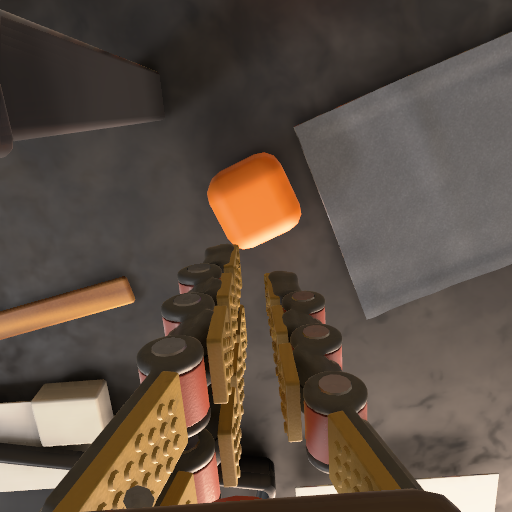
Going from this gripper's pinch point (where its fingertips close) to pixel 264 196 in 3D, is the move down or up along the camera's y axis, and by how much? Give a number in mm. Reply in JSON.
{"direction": "up", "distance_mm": 63}

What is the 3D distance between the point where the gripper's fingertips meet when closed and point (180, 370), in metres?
0.074

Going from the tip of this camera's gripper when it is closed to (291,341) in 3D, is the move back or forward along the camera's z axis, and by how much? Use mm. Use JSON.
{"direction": "back", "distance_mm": 39}

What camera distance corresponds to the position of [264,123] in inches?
13.93

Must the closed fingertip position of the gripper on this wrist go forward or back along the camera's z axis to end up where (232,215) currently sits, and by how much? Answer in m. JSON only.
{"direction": "forward", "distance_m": 0.153}

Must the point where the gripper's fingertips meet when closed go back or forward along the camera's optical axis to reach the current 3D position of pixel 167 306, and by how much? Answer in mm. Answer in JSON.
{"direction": "back", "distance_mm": 45}

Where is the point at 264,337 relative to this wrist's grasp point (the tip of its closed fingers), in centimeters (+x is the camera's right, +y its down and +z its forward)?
(0.8, 5.4, 24.5)

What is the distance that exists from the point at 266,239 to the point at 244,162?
58mm

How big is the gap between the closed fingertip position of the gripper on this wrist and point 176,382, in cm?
7.7

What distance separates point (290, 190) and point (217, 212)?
0.055 meters

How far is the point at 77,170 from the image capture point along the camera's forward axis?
0.363m

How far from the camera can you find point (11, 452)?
0.410 metres

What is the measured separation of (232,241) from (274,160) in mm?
66

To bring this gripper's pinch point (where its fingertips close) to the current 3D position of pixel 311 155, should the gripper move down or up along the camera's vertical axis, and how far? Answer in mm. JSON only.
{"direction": "up", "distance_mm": 101}

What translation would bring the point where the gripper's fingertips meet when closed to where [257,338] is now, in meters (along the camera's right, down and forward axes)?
(0.002, 0.055, 0.246)

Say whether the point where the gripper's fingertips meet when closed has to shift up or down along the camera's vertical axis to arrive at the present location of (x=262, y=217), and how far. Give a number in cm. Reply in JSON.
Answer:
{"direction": "up", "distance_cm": 4.9}

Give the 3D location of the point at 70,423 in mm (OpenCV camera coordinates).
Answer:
(-167, 150, 404)

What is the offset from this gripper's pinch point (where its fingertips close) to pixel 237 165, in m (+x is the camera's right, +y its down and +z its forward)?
(-0.013, -0.088, 0.162)

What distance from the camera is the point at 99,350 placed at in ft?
1.361

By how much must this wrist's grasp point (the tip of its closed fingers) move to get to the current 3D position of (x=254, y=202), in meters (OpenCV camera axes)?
(-0.001, -0.059, 0.150)
